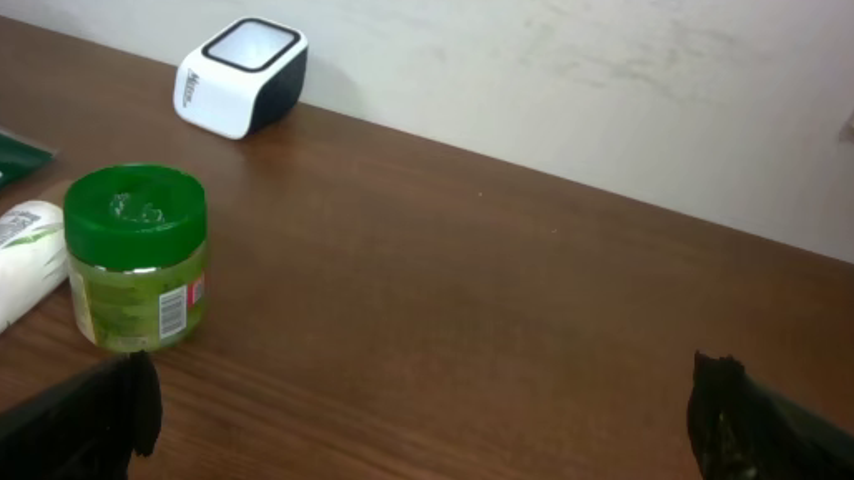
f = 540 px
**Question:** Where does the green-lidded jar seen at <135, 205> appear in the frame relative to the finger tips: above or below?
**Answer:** above

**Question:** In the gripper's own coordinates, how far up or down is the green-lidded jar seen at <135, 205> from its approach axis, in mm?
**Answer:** 45 millimetres down

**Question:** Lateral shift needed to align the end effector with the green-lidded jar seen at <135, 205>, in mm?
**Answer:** 137 millimetres left

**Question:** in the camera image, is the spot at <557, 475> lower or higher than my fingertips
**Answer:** lower

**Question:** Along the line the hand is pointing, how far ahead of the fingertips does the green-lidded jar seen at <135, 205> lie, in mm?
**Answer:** approx. 167 millimetres

